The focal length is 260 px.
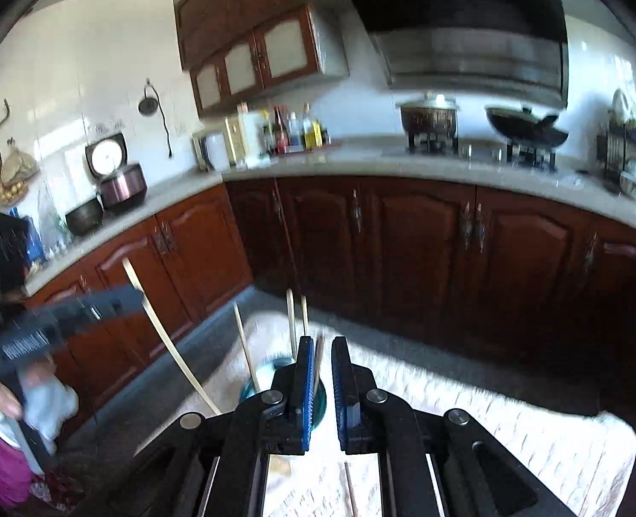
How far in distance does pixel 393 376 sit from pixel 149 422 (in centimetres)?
117.6

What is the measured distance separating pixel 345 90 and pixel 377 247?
93.4cm

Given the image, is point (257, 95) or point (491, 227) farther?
point (257, 95)

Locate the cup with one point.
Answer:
(268, 376)

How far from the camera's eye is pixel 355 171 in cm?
85.0

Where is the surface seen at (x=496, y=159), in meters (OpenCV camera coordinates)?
(0.573, -0.333, 0.665)

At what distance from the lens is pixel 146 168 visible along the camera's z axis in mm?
1364

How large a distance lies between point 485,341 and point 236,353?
0.908 metres

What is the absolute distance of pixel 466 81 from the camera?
840mm

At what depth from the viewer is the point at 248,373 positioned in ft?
1.514

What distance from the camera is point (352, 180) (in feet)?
2.925

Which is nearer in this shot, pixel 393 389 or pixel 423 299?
pixel 393 389

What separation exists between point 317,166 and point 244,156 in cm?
66.5

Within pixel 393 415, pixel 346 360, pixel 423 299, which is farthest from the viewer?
pixel 423 299

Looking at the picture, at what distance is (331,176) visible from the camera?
36.68 inches

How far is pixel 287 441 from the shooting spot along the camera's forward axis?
6.0cm

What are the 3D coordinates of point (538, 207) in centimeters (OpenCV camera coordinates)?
(62.5, -16.0, 54.5)

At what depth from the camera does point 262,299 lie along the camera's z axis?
1.566 meters
